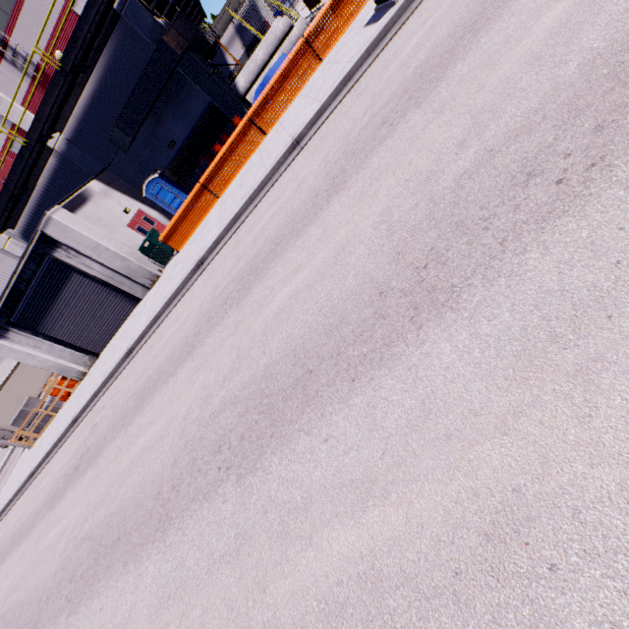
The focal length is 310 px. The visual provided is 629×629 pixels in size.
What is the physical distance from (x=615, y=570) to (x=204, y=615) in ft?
12.0

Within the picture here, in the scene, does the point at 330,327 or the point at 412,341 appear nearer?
the point at 412,341

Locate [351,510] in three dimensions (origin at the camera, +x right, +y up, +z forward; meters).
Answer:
(0.31, -1.65, 2.64)

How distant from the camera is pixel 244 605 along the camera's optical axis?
2965mm

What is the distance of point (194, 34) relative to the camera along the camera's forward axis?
1638 cm

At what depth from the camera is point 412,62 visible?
247 inches

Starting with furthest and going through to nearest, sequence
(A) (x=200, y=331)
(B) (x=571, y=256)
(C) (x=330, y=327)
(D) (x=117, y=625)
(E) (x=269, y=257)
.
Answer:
(A) (x=200, y=331) → (E) (x=269, y=257) → (D) (x=117, y=625) → (C) (x=330, y=327) → (B) (x=571, y=256)

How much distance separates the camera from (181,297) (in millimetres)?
11078

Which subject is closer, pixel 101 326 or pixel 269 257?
pixel 269 257

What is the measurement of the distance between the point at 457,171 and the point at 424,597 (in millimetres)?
4017

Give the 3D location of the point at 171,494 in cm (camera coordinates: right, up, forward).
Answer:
(-226, -285, 497)

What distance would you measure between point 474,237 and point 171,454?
588cm

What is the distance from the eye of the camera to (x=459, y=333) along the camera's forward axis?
2.70m

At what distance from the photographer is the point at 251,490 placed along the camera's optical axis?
3.66 meters

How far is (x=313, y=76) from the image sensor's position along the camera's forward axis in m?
11.8

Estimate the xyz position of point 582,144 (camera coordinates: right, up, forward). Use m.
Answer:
(2.31, 1.46, 2.71)

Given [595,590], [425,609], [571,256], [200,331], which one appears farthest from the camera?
[200,331]

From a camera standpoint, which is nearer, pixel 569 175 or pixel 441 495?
pixel 441 495

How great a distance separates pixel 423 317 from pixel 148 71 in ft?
66.5

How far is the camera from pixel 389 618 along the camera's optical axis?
2.08 meters

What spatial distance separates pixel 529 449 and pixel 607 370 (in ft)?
2.18

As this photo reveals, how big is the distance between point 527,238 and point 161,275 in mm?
15954

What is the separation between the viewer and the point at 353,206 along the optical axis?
517 centimetres
